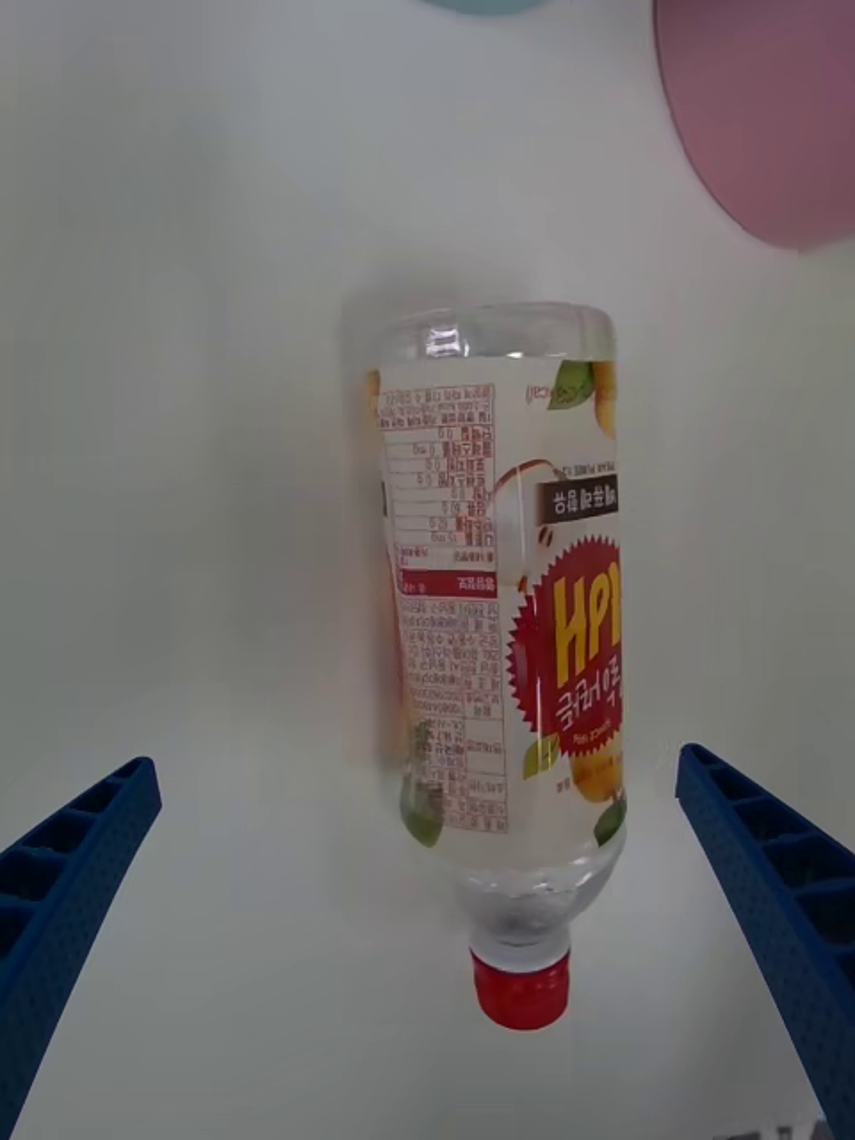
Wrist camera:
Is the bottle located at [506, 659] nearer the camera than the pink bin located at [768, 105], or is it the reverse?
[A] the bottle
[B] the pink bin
A
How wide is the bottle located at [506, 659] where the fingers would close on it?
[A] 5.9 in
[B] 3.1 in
B
